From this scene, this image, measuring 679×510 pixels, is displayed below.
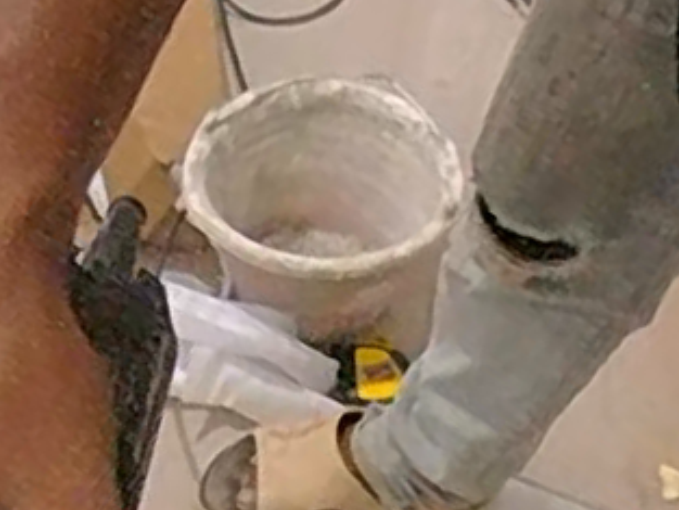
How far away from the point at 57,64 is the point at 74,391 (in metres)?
0.09

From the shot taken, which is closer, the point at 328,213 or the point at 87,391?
the point at 87,391

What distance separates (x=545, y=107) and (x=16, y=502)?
18.50 inches

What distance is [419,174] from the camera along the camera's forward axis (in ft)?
4.11

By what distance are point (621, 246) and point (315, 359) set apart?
0.47m

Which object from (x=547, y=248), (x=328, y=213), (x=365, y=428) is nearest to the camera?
(x=547, y=248)

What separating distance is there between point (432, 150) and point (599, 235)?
468mm

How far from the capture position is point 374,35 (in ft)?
5.64

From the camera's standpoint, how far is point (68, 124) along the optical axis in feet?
1.05

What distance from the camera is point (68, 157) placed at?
1.046ft

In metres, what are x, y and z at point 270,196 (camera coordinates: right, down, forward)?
(-0.071, -0.059, 1.279)

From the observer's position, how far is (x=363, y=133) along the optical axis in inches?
50.03

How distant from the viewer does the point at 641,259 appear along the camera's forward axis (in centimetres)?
75.7

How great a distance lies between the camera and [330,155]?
1.27 meters

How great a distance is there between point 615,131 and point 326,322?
0.57 m

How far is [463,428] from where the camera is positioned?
938mm

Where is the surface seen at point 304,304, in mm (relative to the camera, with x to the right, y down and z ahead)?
(-33, 47, 1180)

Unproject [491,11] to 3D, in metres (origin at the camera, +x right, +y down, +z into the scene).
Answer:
(0.208, -0.332, 1.755)

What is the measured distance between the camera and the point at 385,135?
121.4cm

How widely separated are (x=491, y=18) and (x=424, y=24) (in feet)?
0.31

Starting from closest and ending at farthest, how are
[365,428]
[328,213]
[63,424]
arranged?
[63,424], [365,428], [328,213]

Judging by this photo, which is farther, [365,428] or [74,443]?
[365,428]
